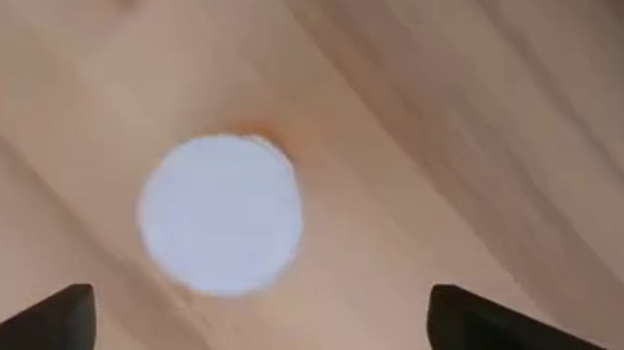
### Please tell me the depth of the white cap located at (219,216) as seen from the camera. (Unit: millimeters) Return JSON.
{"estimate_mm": 152}

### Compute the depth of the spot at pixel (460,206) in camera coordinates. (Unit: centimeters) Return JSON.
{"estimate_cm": 22.4}

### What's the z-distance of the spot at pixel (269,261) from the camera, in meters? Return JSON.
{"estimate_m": 0.154}

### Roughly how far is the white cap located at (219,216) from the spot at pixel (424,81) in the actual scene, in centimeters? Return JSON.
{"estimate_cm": 9.8}

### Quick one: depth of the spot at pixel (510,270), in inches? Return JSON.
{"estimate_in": 9.0}

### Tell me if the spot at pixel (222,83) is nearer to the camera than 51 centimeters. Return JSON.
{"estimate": true}

